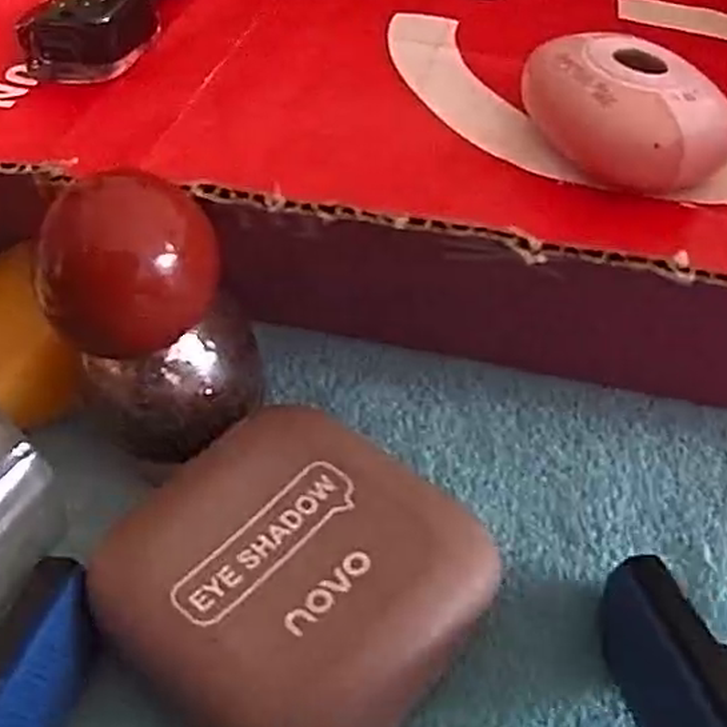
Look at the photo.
(1) What gripper opening do I need for the red ball (millimetres)?
Solution: 25mm
(2) Let me know the depth of the brown square eye shadow case.
[A] 103mm
[B] 62mm
Solution: [A] 103mm
